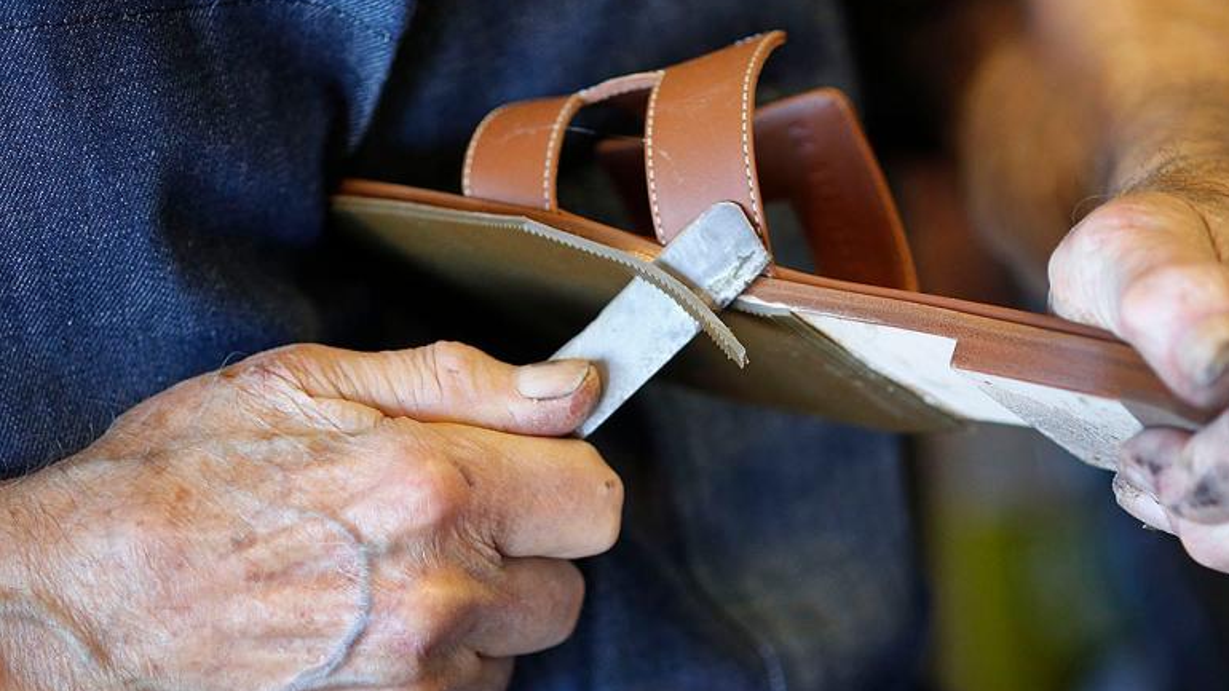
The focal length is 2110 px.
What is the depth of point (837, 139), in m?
0.50
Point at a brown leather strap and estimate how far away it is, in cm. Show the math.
Pixel: (715, 160)
Endpoints: (486, 118), (888, 189)
Size in pixels = √((888 − 486)² + (189 − 118)²) = 408 px
Actual size ≈ 9.4 cm
Distance = focal length × actual size / size in pixels = 2110 × 9.4 / 408 = 48.6 cm
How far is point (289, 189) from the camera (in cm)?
50.1
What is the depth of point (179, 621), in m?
0.46
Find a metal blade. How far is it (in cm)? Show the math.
Pixel: (664, 311)
Endpoints: (576, 431), (750, 222)
Size in pixels = √((750 − 576)² + (431 − 222)²) = 272 px
Actual size ≈ 5.9 cm
Distance = focal length × actual size / size in pixels = 2110 × 5.9 / 272 = 45.8 cm
